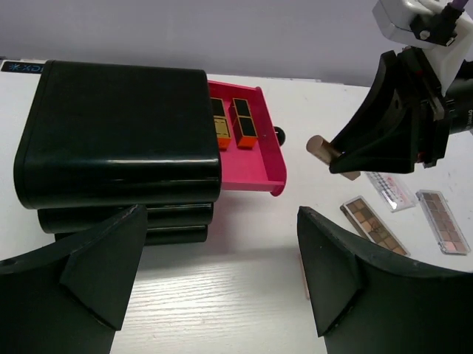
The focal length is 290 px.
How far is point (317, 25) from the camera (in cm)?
64.2
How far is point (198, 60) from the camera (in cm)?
67.6
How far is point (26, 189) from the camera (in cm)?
25.8
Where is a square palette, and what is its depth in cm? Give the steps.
Position in the image: (452, 243)
Opposite edges: (426, 190), (458, 254)
Apparent span = √((458 - 426)² + (254 - 190)²) = 72 px
True span ≈ 13.3 cm
Distance from the camera = focal length · true span / apparent span = 290 · 13.3 / 72 = 53.6 cm
